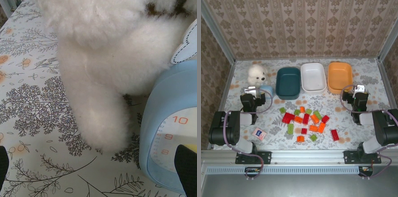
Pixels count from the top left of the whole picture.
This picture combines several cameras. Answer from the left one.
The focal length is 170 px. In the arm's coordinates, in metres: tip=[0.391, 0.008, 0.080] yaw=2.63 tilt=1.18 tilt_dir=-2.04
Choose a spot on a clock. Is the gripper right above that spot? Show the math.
Clock: pixel (184, 125)
Spot straight below the gripper: (99, 183)
Offset right in the image ≈ 0.052 m
Offset up in the image ≈ 0.010 m
Image right, in the arm's axes = (cos(yaw), sin(yaw)) = (cos(2.63), sin(2.63)) = (-0.872, 0.490)
Image up, in the arm's axes = (-sin(yaw), cos(yaw)) = (-0.490, -0.872)
Move = offset right × image right + offset up × image up = 0.052 × (-0.872, 0.490) + 0.010 × (-0.490, -0.872) = (-0.050, 0.017) m
Goal = tip + move = (0.391, 0.008) + (-0.050, 0.017) = (0.341, 0.025) m
Distance to move = √((-0.050)² + 0.017²) = 0.053 m
Lined up (within 0.02 m)? 0.053 ≥ 0.02, so no
